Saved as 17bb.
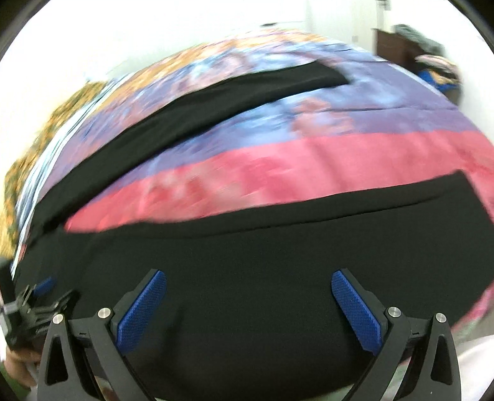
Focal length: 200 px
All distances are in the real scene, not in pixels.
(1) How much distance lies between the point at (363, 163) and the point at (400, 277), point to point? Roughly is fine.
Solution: 12 cm
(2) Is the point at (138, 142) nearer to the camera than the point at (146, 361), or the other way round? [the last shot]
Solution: the point at (146, 361)
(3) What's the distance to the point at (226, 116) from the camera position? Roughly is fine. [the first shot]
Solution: 29 cm
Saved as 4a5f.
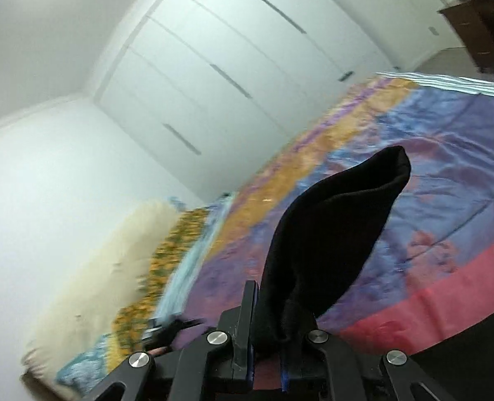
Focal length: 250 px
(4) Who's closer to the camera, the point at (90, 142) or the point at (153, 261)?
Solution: the point at (153, 261)
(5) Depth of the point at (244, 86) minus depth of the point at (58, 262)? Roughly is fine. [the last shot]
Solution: 81 cm
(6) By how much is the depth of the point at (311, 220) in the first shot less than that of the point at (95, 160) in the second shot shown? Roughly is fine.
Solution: 172 cm
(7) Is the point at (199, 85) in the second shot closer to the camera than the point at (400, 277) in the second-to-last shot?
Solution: no
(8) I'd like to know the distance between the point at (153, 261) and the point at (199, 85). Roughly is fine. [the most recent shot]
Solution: 148 cm
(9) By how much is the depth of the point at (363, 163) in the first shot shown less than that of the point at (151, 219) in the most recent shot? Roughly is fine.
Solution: 160 cm
